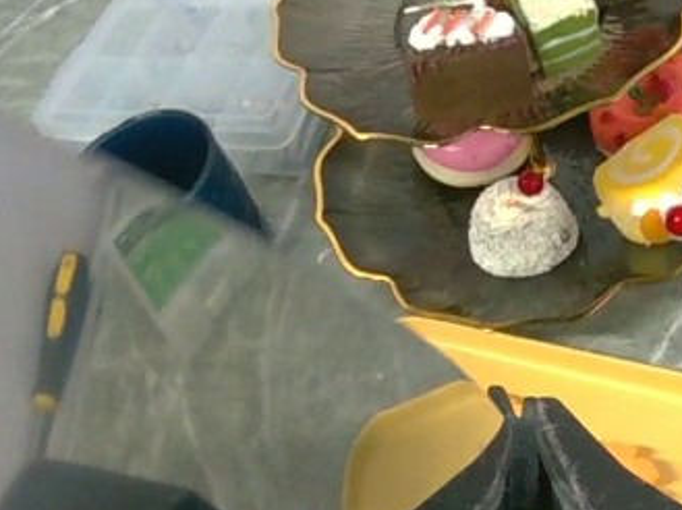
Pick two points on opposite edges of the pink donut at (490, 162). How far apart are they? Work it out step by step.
Real span ≈ 5.6 cm
Edge pixels: (426, 173), (525, 142)
Span in the image = √((525 − 426)² + (173 − 142)²) = 104 px
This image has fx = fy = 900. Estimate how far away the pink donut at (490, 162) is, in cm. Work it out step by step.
Depth = focal length × real span / span in the image = 900 × 5.6 / 104 = 48.5 cm
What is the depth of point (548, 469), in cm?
11.2
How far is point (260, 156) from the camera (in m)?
0.551
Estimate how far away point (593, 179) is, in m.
0.440
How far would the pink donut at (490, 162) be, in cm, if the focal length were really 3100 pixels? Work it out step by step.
Depth = focal length × real span / span in the image = 3100 × 5.6 / 104 = 166.9 cm
